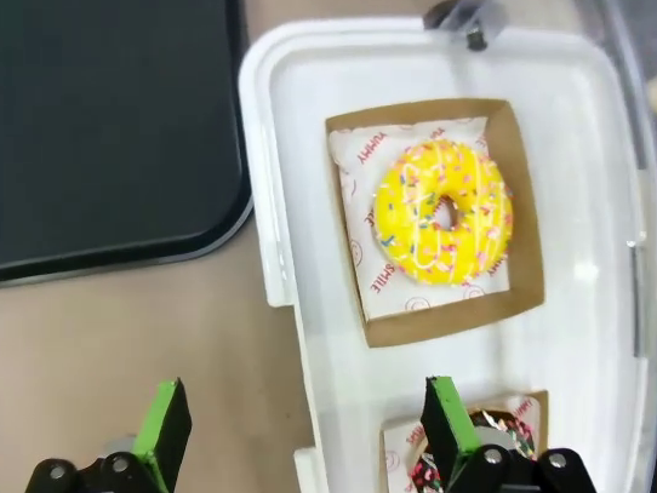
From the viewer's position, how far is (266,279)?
0.855ft

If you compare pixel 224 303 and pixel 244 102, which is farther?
pixel 224 303

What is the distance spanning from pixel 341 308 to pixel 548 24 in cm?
29.5

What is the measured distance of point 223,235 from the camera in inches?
10.75

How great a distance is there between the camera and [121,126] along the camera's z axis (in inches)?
10.77

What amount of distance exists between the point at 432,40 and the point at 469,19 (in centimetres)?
3.7

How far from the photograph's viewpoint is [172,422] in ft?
0.415

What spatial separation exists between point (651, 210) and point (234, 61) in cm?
34.8

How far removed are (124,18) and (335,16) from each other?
159mm

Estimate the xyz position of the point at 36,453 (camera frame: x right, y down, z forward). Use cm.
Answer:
(-23.5, 16.5, 26.7)

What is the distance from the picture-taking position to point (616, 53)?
0.315 metres

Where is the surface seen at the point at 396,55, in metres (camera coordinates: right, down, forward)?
(0.047, -0.133, 0.282)

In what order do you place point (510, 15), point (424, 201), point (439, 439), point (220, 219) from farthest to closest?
point (510, 15) > point (220, 219) > point (424, 201) > point (439, 439)

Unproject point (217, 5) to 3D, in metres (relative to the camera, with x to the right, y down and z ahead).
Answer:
(-0.082, -0.177, 0.280)

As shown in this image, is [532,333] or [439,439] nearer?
[439,439]

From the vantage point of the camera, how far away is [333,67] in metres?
0.279

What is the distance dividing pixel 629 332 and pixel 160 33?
0.446 m

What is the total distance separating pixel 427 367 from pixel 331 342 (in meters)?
0.073

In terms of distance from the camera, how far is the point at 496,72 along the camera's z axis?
0.302 m

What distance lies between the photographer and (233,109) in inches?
11.12

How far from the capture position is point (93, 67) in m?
0.270

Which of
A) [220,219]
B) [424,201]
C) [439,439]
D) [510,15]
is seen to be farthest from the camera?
[510,15]
